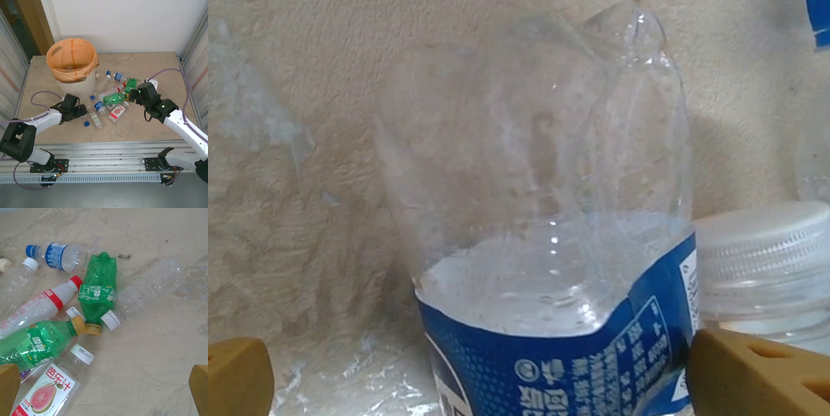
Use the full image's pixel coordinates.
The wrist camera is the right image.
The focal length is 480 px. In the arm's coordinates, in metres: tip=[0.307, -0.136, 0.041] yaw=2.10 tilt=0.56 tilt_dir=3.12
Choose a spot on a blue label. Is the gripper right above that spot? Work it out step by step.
Blue label: at (555, 392)
Where the gripper would land: (474, 354)
Offset right in the image ~ 0.005 m
Offset up in the image ~ 0.001 m
Image right, in the arm's axes = (cos(yaw), sin(yaw)) = (cos(2.10), sin(2.10)) = (-0.505, 0.863)
Image up, in the arm's axes = (-sin(yaw), cos(yaw)) = (-0.863, -0.505)
Move = offset right * image right + offset up * image up = 0.005 * (-0.505, 0.863) + 0.001 * (-0.863, -0.505) = (-0.003, 0.004) m
Goal = tip + move = (0.307, -0.136) + (-0.003, 0.004) = (0.304, -0.132) m
Length of the move = sqrt((-0.003)**2 + 0.004**2) = 0.005 m
Lined up (within 0.02 m)? 0.005 < 0.02, so yes
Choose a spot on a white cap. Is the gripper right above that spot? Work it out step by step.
White cap: at (776, 264)
Where the gripper would land: (474, 354)
Offset right in the image ~ 0.069 m
Offset up in the image ~ 0.017 m
Image right, in the arm's axes = (cos(yaw), sin(yaw)) = (cos(2.10), sin(2.10)) = (-0.505, 0.863)
Image up, in the arm's axes = (-sin(yaw), cos(yaw)) = (-0.863, -0.505)
Move = offset right * image right + offset up * image up = 0.069 * (-0.505, 0.863) + 0.017 * (-0.863, -0.505) = (-0.050, 0.051) m
Goal = tip + move = (0.307, -0.136) + (-0.050, 0.051) = (0.257, -0.085) m
Length of the move = sqrt((-0.050)**2 + 0.051**2) = 0.071 m
Lined up (within 0.02 m)? 0.071 >= 0.02, so no
